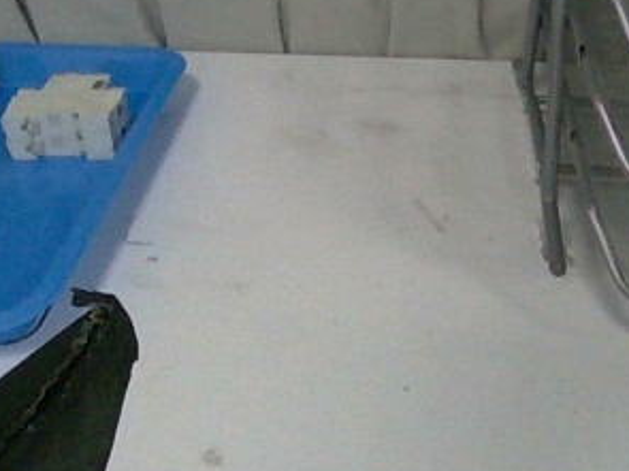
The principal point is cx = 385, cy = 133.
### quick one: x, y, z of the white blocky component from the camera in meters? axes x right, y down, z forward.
(-0.224, -0.008, 0.586)

